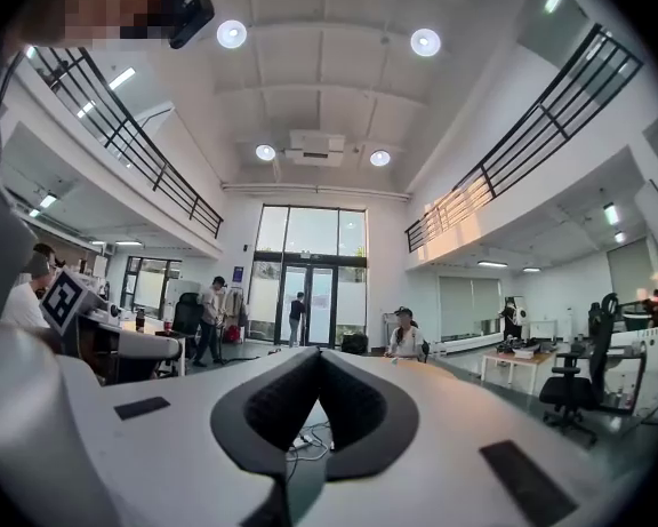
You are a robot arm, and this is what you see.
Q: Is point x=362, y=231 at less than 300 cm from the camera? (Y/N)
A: N
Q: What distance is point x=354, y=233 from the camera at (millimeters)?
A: approximately 5132 mm
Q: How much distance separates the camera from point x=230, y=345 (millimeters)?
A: approximately 3510 mm
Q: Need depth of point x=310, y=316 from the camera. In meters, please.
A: approximately 4.473 m
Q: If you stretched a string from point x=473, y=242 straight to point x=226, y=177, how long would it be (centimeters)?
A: approximately 637.3 cm
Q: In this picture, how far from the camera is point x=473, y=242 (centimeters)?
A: approximately 241.7 cm
